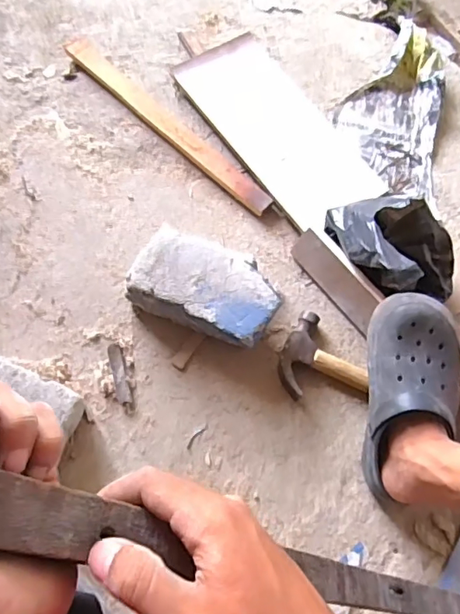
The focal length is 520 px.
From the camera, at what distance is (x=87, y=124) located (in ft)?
2.98

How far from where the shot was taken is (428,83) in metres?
0.93

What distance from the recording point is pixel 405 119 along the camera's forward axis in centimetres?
93.2

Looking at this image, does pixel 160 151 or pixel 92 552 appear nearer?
pixel 92 552

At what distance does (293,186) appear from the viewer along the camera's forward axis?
2.853 ft

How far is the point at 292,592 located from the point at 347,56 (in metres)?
0.97

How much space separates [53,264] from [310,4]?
72.0 centimetres

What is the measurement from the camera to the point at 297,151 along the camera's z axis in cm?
89.7

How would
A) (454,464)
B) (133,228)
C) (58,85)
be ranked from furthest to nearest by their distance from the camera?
(58,85)
(133,228)
(454,464)

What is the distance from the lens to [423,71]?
93.1cm

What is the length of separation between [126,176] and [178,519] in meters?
0.71

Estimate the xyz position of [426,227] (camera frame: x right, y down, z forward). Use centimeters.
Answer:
(28.0, -11.4, 75.0)

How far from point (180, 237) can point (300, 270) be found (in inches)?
7.99

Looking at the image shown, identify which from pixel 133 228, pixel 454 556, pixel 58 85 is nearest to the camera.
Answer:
pixel 454 556

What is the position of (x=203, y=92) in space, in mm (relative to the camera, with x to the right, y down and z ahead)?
(-46, -377, 911)

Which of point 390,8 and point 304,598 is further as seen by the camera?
point 390,8

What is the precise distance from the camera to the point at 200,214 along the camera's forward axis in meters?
0.86

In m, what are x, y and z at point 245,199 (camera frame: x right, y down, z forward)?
(0.024, -0.173, 0.840)

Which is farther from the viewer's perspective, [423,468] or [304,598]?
[423,468]

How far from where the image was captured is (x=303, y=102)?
3.073ft

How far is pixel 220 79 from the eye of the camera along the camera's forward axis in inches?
36.41

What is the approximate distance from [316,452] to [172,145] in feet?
1.81

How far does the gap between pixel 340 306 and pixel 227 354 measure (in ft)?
0.62
